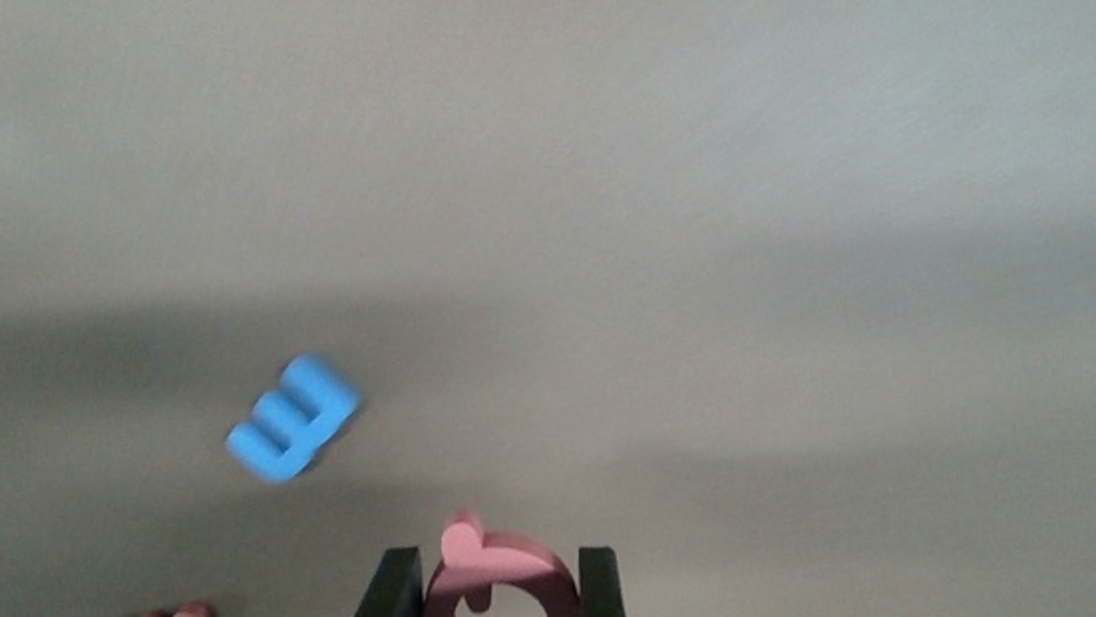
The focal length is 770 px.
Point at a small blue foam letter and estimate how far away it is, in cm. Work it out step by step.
Position in the image: (299, 414)
Endpoints: (252, 468), (333, 375)
Span in the image = √((333 − 252)² + (468 − 375)²) = 123 px
Real span ≈ 3.9 cm
Depth = focal length × real span / span in the image = 770 × 3.9 / 123 = 24.4 cm
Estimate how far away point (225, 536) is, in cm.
24.6
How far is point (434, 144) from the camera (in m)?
0.233
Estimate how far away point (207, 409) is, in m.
0.242
